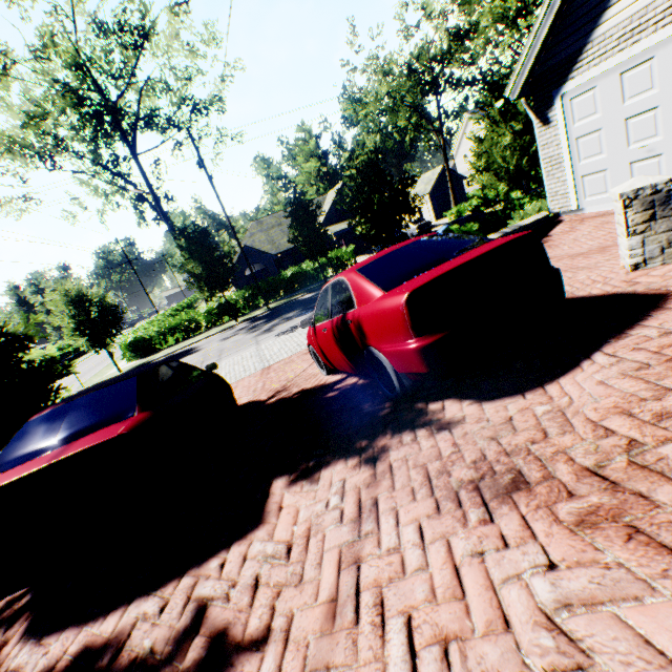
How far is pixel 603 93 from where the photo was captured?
759cm

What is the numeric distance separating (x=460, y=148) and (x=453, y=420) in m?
63.6

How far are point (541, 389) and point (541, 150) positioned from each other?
9.59 meters

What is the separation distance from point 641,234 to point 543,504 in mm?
3570

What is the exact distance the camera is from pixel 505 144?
1588cm

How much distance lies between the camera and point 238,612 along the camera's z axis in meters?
2.02

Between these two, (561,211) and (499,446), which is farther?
(561,211)

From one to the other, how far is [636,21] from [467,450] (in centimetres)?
954

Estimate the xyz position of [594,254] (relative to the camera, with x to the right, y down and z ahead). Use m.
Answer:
(4.46, -1.40, 5.79)

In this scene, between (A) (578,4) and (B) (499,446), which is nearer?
(B) (499,446)

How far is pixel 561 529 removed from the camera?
1567 mm

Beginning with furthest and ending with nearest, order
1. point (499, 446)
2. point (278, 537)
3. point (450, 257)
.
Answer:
point (450, 257) → point (278, 537) → point (499, 446)

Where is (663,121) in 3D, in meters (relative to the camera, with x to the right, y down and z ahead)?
(6.71, -4.41, 6.89)

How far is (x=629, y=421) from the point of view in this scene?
198 centimetres

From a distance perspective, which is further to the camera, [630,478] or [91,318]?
[91,318]

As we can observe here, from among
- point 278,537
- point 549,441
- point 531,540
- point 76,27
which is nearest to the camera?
point 531,540

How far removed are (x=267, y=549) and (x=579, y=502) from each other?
1995 mm

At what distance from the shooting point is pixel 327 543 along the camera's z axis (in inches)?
87.2

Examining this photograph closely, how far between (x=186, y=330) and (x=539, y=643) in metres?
26.5

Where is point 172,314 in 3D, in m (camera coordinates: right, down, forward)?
(-20.01, -2.64, 41.19)

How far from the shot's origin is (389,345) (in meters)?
3.20

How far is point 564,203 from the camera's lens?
9391 millimetres

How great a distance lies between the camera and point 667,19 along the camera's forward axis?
6215 millimetres
